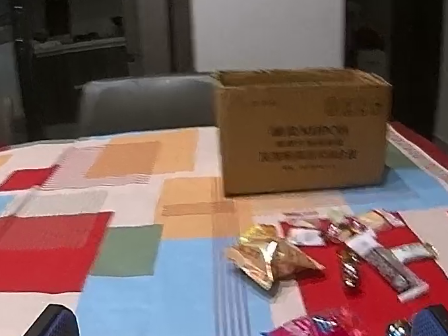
Prompt: Would the open cardboard box at pixel column 303, row 130 go between two walls 40cm apart?
[A] Yes
[B] No
Response: A

Prompt: From the camera, how far is the gold bag at pixel column 273, row 262?
[A] 65.4cm
[B] 37.2cm
[C] 114.8cm
Response: B

Prompt: How far from the camera would you say the open cardboard box at pixel column 303, row 130 is?
[A] 52.2cm
[B] 114.2cm
[C] 77.2cm
[D] 168.9cm
Response: A

Prompt: I want to know how far the pink packet at pixel column 316, row 334 is from the camera.
[A] 29.2cm
[B] 13.8cm
[C] 6.5cm
Response: A

